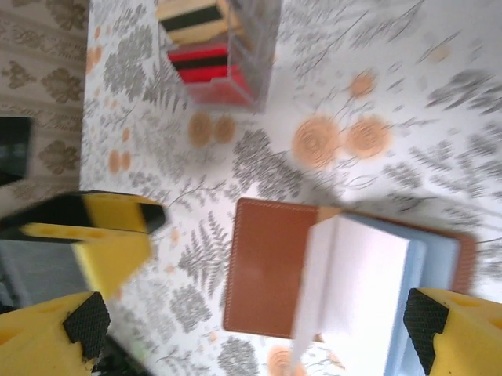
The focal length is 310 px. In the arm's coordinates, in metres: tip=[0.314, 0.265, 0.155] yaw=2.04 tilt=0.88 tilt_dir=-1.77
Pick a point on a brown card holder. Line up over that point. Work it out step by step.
Brown card holder: at (271, 229)
Where the gripper would land: (386, 257)
Offset right in the image ≈ -0.080 m
Offset up in the image ≈ 0.013 m
Image right, in the arm's axes = (cos(yaw), sin(yaw)) = (cos(2.04), sin(2.04)) = (-0.452, 0.892)
Image up, in the arm's axes = (-sin(yaw), cos(yaw)) = (-0.892, -0.452)
Move = offset right · image right + offset up · image up = -0.080 · (-0.452, 0.892) + 0.013 · (-0.892, -0.452) = (0.025, -0.077) m
Goal = tip + move = (0.314, 0.265) + (0.025, -0.077) = (0.339, 0.188) m
Length of the move = √(0.025² + (-0.077)²) = 0.081 m
Lined up before moving (within 0.02 m)? 0.081 ≥ 0.02, so no
